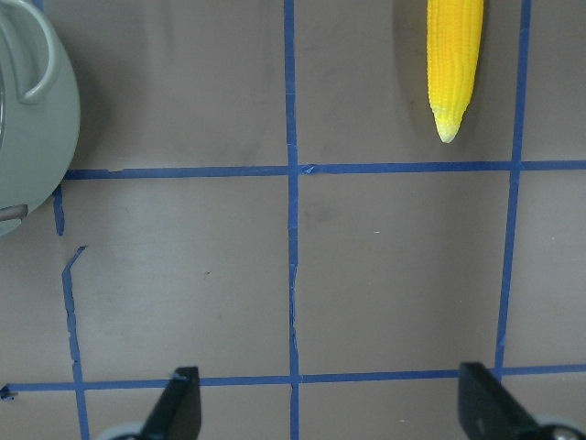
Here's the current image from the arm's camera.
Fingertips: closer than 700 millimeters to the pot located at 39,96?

Yes

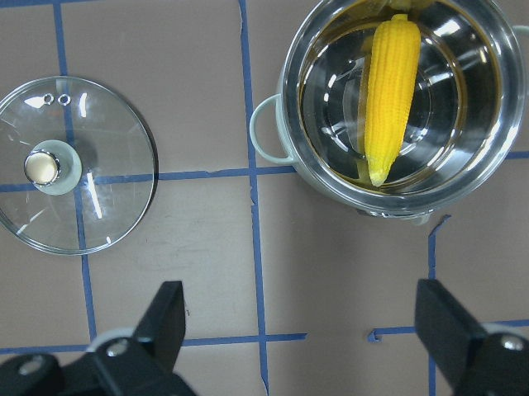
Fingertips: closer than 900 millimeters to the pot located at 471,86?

Yes

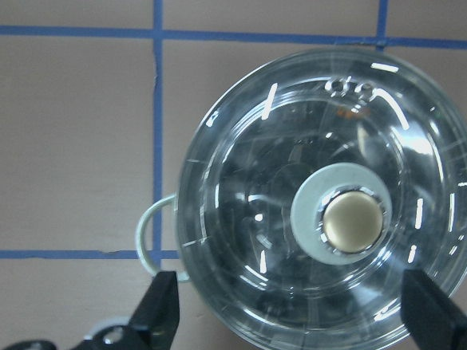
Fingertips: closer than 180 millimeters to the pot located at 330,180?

Yes

